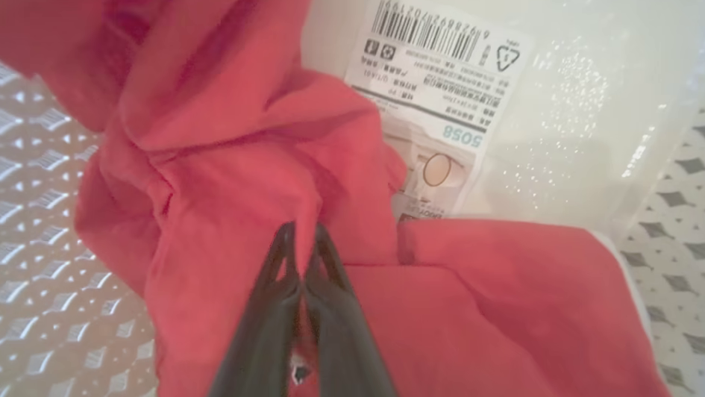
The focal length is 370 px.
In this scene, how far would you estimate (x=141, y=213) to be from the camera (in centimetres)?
12.5

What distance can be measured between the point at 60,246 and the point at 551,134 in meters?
0.191

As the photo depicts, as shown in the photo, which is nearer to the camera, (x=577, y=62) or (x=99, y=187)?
(x=99, y=187)

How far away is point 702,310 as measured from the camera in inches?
4.58

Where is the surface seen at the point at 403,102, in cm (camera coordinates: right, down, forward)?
(2.1, -4.0, 15.5)

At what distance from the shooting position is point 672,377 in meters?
0.119

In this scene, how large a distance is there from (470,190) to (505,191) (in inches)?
0.58

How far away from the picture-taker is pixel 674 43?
5.40 inches

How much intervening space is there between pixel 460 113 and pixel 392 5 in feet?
0.169

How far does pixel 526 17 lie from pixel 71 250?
0.192 meters

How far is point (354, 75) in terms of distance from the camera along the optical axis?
5.96 inches

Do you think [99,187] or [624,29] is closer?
[99,187]

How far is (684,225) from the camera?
0.420 ft

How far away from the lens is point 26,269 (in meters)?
0.104

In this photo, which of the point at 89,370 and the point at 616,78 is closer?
the point at 89,370

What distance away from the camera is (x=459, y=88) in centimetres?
15.5

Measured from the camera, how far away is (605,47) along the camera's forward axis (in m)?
0.146

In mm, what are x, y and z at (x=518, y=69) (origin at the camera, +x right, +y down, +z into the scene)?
(66, -52, 153)

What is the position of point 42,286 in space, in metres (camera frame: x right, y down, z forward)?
(-0.103, 0.030, 0.110)

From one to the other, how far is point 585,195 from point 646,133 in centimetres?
3.1

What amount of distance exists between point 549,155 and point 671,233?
0.048m
